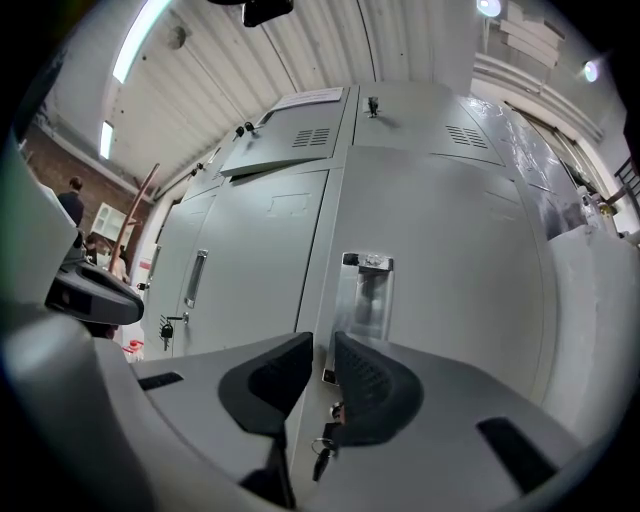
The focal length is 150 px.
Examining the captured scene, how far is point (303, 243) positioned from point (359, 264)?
0.271 ft

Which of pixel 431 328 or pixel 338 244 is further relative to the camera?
pixel 338 244

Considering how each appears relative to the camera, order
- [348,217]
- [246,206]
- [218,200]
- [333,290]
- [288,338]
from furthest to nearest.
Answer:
[218,200], [246,206], [348,217], [333,290], [288,338]

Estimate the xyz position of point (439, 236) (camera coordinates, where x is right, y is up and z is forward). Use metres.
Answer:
(0.121, 0.023, 0.137)

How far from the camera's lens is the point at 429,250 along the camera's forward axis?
13.6 cm

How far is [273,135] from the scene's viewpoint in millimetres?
282

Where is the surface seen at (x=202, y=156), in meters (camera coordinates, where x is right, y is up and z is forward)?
(-1.767, 1.475, 1.592)

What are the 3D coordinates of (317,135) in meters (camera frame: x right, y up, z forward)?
(-0.014, 0.243, 0.251)

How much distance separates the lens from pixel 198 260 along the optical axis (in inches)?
9.64

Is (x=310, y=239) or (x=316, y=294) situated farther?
(x=310, y=239)

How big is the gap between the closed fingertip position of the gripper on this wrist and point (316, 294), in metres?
0.054

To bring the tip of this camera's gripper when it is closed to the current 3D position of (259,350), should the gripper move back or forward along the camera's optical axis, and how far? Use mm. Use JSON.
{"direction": "back", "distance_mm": 33}

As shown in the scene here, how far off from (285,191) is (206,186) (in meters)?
0.338

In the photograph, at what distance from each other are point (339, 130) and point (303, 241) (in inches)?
9.62

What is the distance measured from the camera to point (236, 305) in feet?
0.610

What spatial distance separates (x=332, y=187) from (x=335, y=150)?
0.089m

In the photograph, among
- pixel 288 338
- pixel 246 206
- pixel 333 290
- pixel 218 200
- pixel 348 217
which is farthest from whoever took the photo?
pixel 218 200

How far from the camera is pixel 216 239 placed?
9.71 inches

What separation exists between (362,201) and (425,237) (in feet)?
0.276

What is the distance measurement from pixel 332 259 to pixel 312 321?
70 millimetres

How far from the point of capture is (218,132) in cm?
142.8

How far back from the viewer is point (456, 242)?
0.129 metres

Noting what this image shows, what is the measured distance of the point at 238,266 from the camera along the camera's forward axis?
0.206 metres

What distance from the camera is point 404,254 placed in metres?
0.143

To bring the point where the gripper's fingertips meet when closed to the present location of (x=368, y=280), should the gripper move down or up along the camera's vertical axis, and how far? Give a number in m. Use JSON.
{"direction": "up", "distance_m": 0.034}

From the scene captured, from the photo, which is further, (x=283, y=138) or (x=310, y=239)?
(x=283, y=138)

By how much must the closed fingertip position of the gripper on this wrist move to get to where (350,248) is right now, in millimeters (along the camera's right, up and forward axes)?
(35, 64, 56)
